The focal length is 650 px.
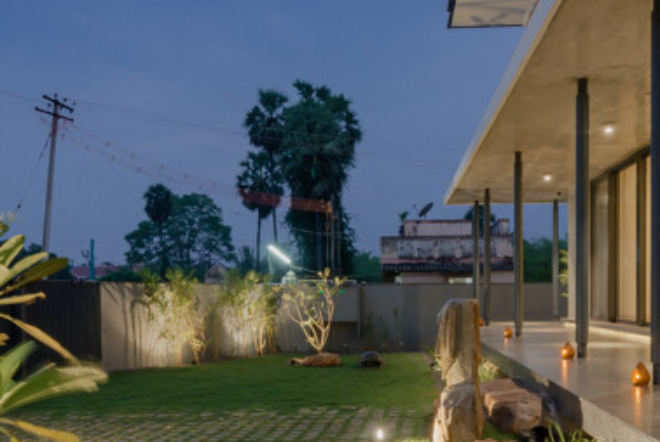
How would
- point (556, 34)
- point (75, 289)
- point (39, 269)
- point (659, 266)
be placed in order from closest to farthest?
point (39, 269) < point (659, 266) < point (556, 34) < point (75, 289)

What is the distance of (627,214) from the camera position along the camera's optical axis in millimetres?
11421

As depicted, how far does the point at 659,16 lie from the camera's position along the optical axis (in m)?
4.44

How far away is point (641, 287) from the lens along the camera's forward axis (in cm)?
1039

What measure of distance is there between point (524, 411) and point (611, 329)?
557cm

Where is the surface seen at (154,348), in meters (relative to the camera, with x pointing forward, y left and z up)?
(12.44, 3.36, -2.52)

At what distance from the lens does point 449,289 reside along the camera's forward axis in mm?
16277

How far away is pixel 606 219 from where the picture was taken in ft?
40.2

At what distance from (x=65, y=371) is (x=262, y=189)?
102 feet

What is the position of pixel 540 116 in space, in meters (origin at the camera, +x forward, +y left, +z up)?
(7.61, -2.40, 1.13)

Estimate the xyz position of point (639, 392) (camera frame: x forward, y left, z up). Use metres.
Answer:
(3.99, -1.96, -1.10)

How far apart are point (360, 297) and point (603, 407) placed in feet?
40.4

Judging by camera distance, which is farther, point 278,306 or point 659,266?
point 278,306

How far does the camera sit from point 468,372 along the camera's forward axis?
17.8 feet

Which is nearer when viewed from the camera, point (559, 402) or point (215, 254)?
point (559, 402)

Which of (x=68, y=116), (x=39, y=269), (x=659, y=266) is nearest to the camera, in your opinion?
(x=39, y=269)

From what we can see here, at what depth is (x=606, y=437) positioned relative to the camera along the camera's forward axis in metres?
3.36

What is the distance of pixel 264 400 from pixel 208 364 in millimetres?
5372

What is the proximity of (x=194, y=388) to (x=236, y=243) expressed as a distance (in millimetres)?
56095

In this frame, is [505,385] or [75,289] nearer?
[505,385]

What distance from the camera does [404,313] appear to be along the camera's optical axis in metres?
15.9

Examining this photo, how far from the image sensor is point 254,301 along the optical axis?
14.3 metres

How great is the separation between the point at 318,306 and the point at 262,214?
18.9 metres
